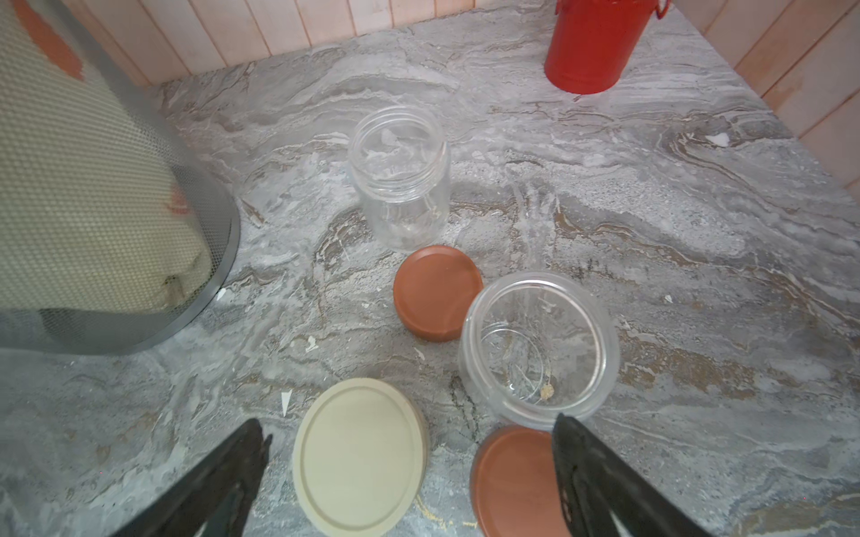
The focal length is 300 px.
[request] will need to grip the jar near <398, 144>, how wide is it
Round it.
[reply] 8 centimetres.
[request] From the camera, how far is the jar near <398, 144>? Round it.
[reply] 25 centimetres.
[request] How far is it from the jar near <398, 144> over to the terracotta lid near <437, 280>? Round it.
[reply] 12 centimetres.
[request] depth from camera for the terracotta lid near <437, 280>
Round it.
[reply] 28 centimetres.
